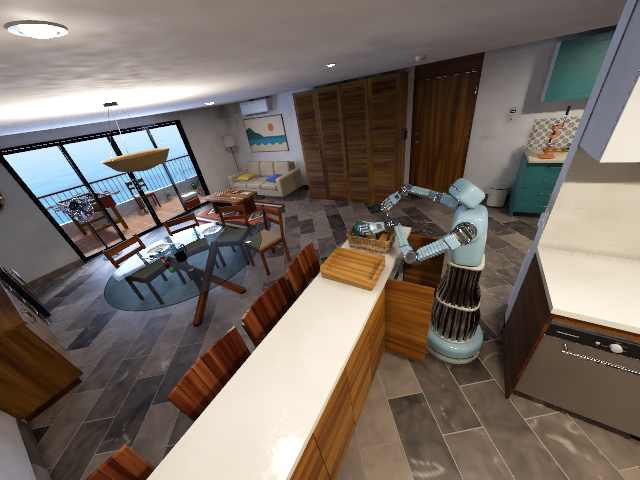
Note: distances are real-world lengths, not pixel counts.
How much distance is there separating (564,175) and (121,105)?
11.682ft

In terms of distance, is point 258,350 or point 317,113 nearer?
point 258,350

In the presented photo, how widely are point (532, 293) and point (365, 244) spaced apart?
1138 millimetres

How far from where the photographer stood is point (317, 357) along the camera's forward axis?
3.812 ft

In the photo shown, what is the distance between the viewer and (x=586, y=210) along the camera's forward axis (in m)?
1.39

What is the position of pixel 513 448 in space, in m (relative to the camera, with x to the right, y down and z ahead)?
(1.224, 1.319, 1.474)

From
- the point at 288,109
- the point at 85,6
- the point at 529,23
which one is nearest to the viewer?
the point at 85,6

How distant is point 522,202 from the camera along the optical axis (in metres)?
3.54

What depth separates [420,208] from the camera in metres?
4.42

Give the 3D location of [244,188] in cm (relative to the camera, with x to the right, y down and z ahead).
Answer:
(-202.4, -138.0, 624.7)

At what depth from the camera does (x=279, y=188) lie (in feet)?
18.21

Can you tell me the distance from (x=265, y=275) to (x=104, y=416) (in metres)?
2.00

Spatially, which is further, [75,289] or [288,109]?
[288,109]

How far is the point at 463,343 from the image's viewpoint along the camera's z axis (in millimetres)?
1840

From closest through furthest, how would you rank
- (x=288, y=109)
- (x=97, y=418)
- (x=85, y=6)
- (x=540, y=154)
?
(x=85, y=6)
(x=97, y=418)
(x=540, y=154)
(x=288, y=109)

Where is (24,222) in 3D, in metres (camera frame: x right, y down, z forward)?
(-4.804, -0.285, 3.789)

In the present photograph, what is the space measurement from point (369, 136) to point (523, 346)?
3.77 meters

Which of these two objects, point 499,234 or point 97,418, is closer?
point 97,418

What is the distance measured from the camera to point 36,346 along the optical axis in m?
2.01

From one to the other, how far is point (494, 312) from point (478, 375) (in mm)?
748

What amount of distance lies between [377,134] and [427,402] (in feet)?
12.93

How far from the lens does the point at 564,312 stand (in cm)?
118.7

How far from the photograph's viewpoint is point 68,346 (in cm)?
275.7
